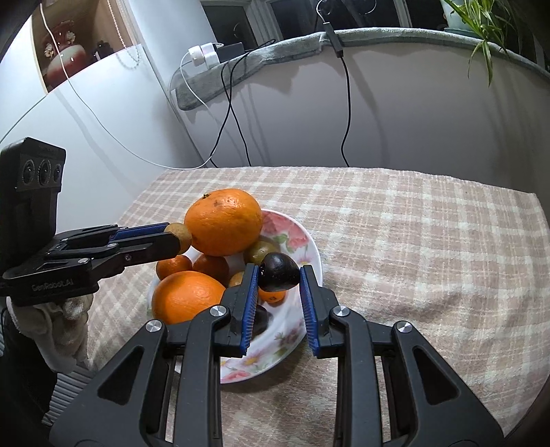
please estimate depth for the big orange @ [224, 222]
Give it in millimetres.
164 mm
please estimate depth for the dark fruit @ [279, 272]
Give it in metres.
0.114 m
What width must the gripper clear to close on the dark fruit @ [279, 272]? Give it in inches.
0.9 in
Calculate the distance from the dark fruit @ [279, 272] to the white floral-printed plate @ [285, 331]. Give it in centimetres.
5.6 cm
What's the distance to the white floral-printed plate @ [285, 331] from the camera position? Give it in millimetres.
136 mm
